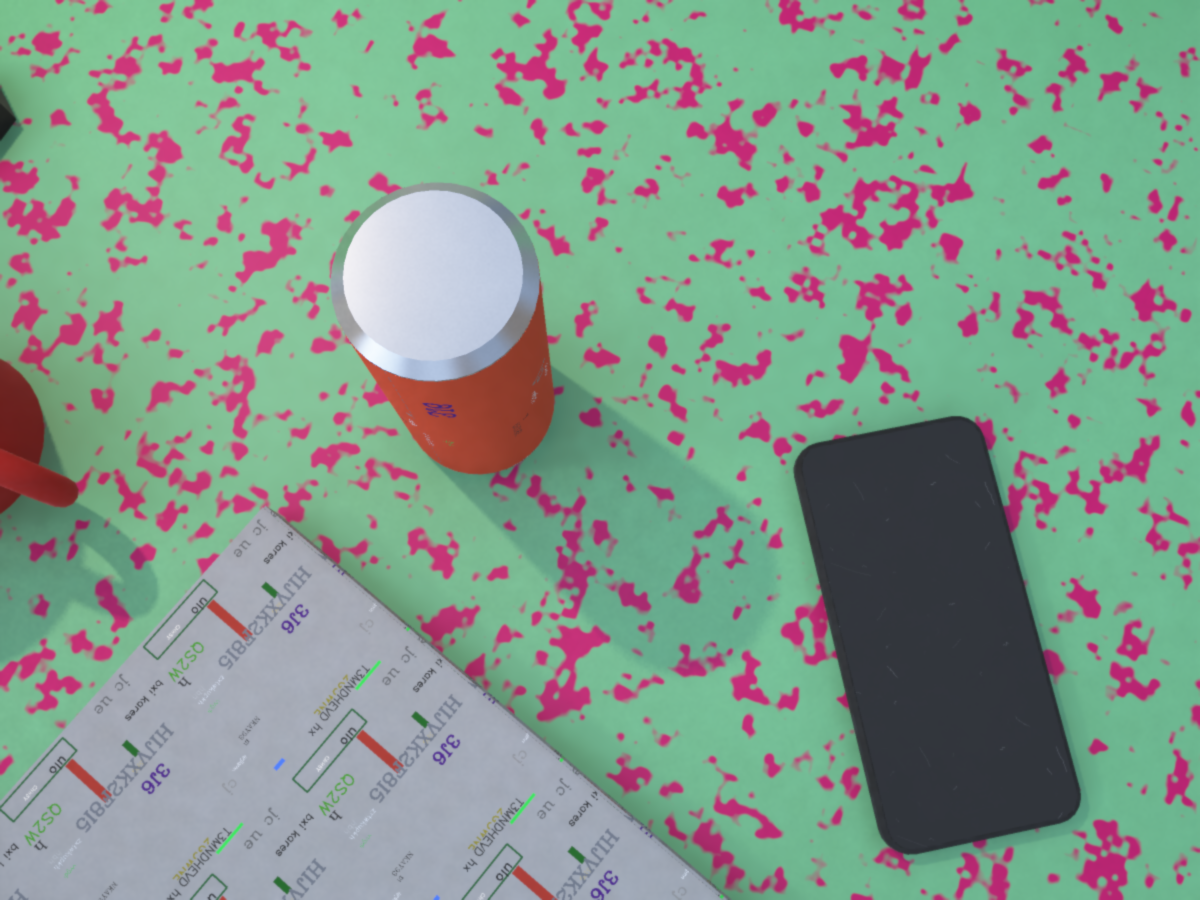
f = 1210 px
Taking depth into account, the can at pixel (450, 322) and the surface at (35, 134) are 25 cm apart.
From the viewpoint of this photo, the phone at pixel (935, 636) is 41 cm away.
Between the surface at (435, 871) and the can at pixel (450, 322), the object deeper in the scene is the surface at (435, 871).
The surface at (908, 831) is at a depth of 40 cm.
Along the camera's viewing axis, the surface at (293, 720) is 39 cm out.
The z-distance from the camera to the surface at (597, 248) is 45 cm.
